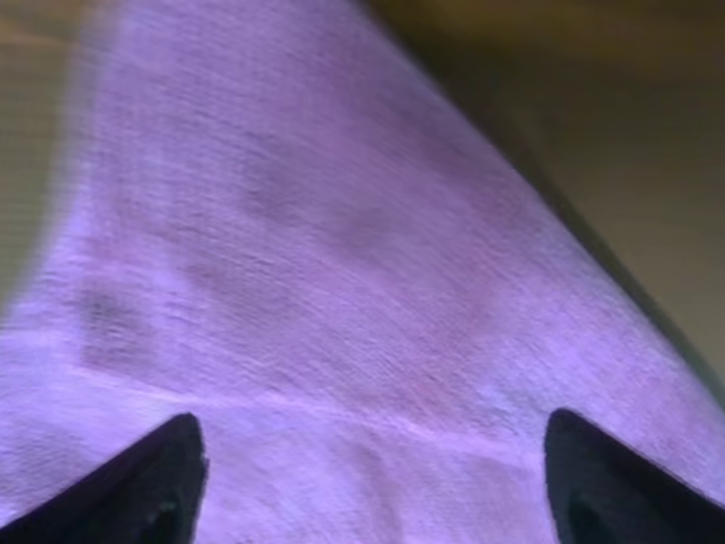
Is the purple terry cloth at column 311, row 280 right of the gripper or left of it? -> left
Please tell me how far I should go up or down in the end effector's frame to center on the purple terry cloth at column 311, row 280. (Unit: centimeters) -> up 0.1
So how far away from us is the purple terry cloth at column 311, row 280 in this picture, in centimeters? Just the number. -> 16.1
